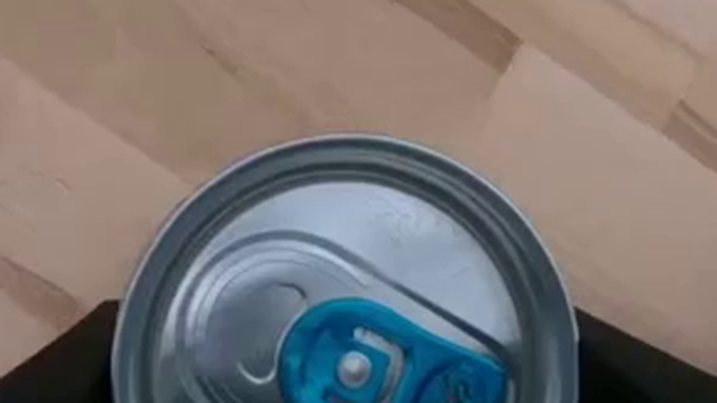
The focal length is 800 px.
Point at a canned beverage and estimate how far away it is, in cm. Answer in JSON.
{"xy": [342, 362], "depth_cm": 9.0}
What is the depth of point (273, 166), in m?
0.095
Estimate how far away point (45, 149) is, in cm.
22.8
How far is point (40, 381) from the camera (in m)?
0.078
